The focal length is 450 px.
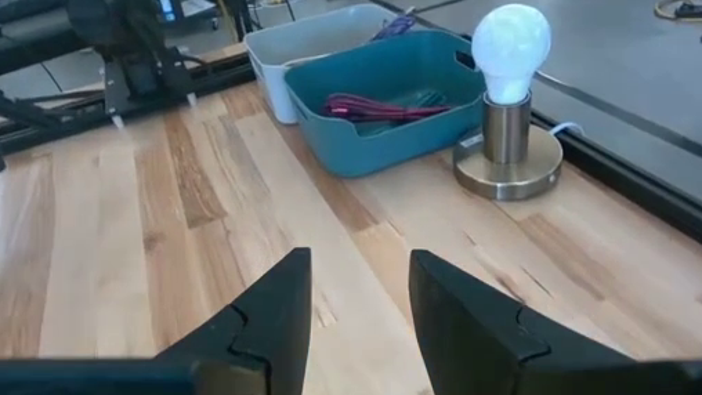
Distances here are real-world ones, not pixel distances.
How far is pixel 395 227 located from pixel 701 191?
1.74 meters

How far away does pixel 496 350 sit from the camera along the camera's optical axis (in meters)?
0.07

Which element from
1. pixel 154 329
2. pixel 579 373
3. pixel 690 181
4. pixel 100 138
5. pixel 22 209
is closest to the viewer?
pixel 579 373

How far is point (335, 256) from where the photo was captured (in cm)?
37.9

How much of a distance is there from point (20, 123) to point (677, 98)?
8.215 ft

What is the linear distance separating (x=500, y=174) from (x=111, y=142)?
478 millimetres

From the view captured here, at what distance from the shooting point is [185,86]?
2.049ft

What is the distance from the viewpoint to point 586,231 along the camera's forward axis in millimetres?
374

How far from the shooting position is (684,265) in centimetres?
34.1

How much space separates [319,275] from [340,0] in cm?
355.9

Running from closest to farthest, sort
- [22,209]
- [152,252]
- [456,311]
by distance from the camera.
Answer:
[456,311] → [152,252] → [22,209]

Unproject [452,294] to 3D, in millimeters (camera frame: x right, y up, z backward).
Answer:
(18, -17, -81)

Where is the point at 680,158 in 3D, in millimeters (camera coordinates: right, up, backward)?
(1260, 152, -1807)

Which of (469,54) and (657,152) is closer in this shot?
(469,54)

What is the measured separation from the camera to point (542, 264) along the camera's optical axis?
0.35 metres

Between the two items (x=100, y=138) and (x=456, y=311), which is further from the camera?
(x=100, y=138)

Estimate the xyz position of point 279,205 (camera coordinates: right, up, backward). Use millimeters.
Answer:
(-70, -7, -437)

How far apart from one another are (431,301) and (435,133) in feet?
1.24

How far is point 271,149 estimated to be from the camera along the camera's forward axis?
514 mm

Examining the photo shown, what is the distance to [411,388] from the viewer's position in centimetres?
28.7

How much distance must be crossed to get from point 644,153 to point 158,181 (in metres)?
1.94

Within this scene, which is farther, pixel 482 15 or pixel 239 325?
pixel 482 15

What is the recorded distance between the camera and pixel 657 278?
1.099 ft
